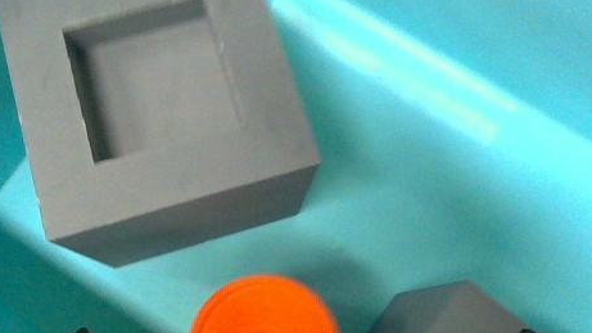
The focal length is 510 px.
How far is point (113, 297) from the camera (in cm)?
23.4
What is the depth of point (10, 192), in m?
0.24
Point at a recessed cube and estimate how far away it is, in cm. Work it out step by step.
Location: (168, 138)
Edge pixels: (24, 136), (289, 71)
Size in the image = sqrt((289 - 24)^2 + (136 - 71)^2) = 273 px
Actual size: about 8.9 cm
Distance from the camera = focal length * actual size / size in the image = 510 * 8.9 / 273 = 16.6 cm
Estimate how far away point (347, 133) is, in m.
0.25
